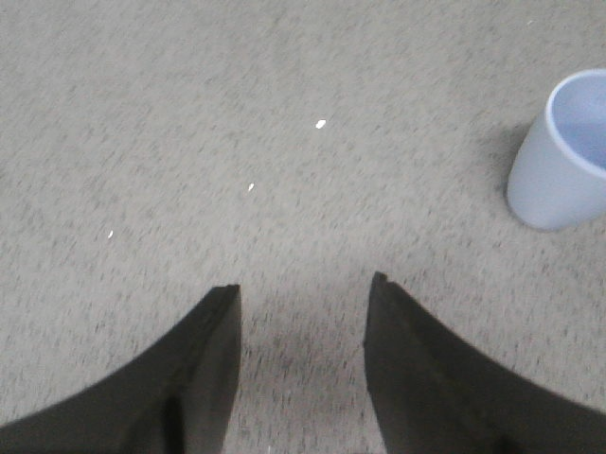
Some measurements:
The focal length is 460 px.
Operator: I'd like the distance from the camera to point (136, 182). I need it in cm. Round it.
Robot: 38 cm
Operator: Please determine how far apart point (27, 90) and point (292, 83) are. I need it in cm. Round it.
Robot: 24 cm
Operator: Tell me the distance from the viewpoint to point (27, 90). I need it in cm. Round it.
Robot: 43 cm
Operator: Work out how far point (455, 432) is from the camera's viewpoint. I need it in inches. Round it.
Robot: 3 in
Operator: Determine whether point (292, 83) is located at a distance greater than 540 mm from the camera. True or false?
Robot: false
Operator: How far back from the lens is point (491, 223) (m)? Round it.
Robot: 0.35 m
